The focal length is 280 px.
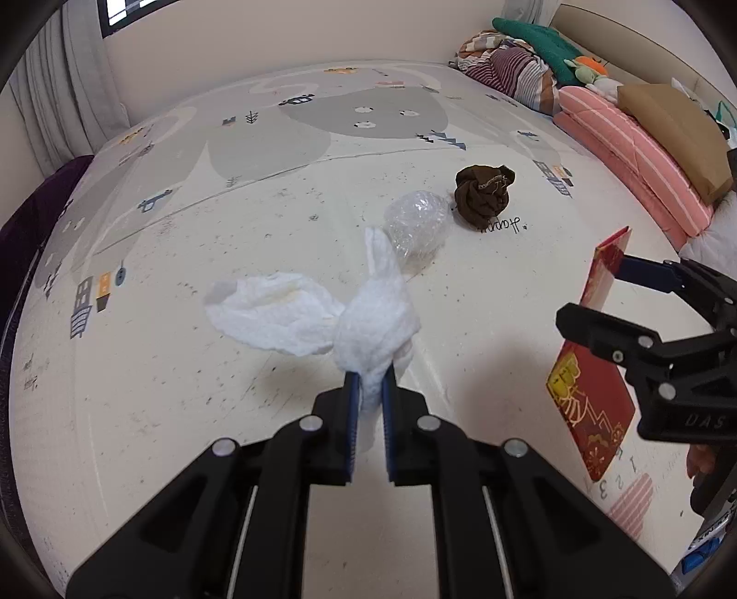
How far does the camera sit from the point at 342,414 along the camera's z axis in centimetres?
8.1

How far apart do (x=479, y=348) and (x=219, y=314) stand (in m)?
0.228

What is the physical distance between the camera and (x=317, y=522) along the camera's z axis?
173 millimetres

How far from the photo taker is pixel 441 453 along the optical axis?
63 mm

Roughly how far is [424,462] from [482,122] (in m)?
0.696

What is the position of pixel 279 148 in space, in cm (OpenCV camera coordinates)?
(-15.5, -25.9, 41.9)

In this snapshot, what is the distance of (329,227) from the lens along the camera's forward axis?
31.5 cm

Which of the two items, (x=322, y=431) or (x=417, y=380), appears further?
(x=417, y=380)

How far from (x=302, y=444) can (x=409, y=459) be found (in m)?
0.029

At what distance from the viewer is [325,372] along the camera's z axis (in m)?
0.240

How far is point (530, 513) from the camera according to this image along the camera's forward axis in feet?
0.129

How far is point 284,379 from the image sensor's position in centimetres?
23.5

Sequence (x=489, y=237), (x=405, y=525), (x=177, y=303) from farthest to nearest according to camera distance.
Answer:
(x=489, y=237) > (x=177, y=303) > (x=405, y=525)

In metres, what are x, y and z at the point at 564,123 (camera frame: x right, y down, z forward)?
(0.635, -0.574, 0.624)

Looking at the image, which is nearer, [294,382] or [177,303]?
[294,382]

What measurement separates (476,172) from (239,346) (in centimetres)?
32.1

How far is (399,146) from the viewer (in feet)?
1.370

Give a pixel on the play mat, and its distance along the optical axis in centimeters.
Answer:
[138, 392], 21.1 centimeters

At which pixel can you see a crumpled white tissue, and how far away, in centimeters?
(318, 318), 11.8 centimeters
